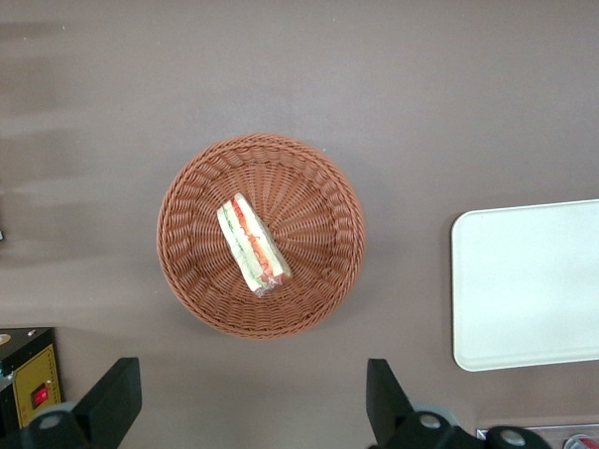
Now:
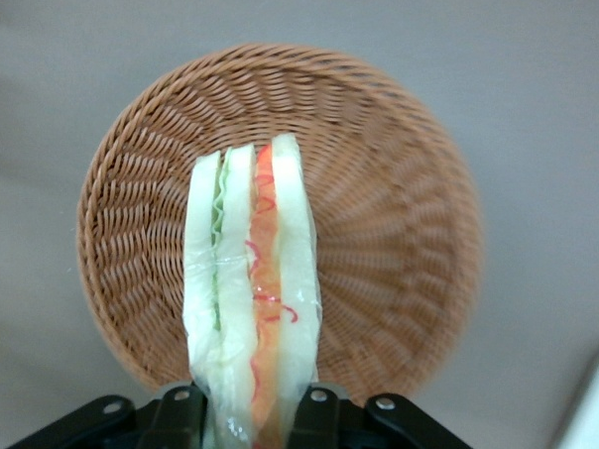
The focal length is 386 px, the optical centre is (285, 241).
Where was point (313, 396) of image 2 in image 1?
on the gripper
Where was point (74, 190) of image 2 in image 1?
[145, 246]
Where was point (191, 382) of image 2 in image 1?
on the gripper
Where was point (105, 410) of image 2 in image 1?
on the gripper
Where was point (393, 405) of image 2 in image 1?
on the gripper
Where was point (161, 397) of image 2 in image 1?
on the gripper
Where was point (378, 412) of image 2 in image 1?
on the gripper
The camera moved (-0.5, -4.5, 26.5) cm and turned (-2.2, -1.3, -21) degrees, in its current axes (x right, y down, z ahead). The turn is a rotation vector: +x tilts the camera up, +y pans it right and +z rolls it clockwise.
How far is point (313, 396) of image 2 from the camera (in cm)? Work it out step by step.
Match in image 1: it moves with the camera, so can't triangulate
Depth by eye ≈ 11.6 cm
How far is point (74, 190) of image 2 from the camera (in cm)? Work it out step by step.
Match in image 1: (145, 246)
Lens distortion: small
With the camera's turn undone = (145, 246) rotated by (2.2, 1.3, 21) degrees = (164, 183)
Parallax in x = 164 − 74 = 90 px
Pixels from centre = 164 − 285 = -121 px
Depth = (focal length × move right − pixels from centre × move ahead) / parallax = (386 × (-0.5) − (-121) × 26.5) / 90 = (-193 − (-3206.5)) / 90 = 3013.5 / 90 = 33.5 cm
